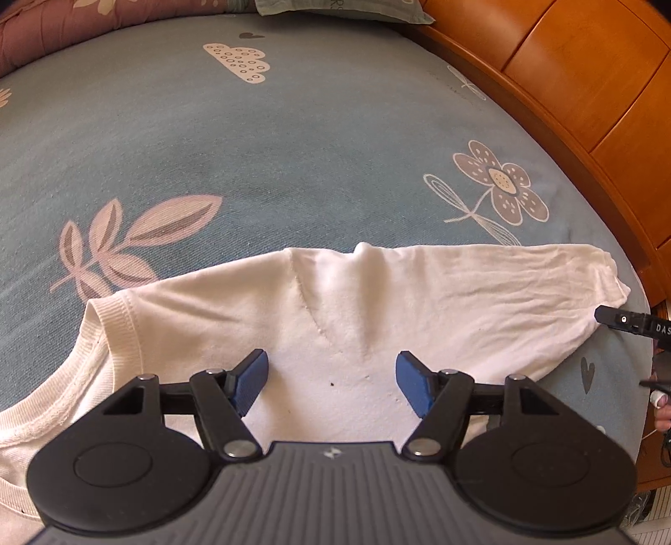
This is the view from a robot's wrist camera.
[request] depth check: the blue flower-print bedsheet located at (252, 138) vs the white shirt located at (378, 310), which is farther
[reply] the blue flower-print bedsheet
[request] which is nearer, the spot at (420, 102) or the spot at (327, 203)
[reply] the spot at (327, 203)
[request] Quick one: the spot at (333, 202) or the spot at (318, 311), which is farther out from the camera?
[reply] the spot at (333, 202)
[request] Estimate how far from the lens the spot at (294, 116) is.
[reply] 0.262 m
